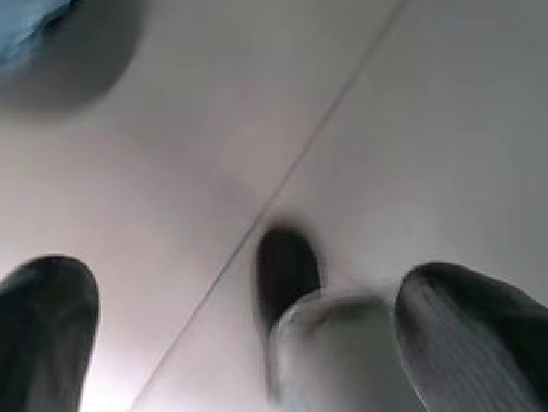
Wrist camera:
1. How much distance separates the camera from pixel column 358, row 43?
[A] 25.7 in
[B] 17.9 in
A
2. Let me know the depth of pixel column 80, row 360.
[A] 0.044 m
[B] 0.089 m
B
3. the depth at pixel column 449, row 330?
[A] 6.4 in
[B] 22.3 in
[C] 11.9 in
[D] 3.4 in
D
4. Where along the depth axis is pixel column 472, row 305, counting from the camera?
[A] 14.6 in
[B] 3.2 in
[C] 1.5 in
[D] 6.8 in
B
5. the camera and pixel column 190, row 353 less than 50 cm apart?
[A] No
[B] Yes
A
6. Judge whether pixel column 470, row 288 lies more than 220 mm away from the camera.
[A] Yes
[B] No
B
